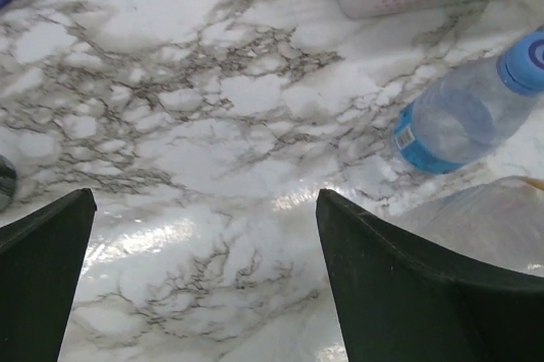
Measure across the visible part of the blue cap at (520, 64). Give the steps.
Actual span ~ 2.9 cm
Edge pixels: (520, 40), (520, 93)
Span in pixels = 93 - 40 = 53 px
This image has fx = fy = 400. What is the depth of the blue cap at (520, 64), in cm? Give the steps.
Depth = focal length * actual span / span in pixels = 400 * 2.9 / 53 = 21.9 cm
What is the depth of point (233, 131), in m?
0.368
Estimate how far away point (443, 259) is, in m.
0.083
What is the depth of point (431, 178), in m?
0.364
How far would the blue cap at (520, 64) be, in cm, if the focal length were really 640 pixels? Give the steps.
Depth = focal length * actual span / span in pixels = 640 * 2.9 / 53 = 35.0 cm
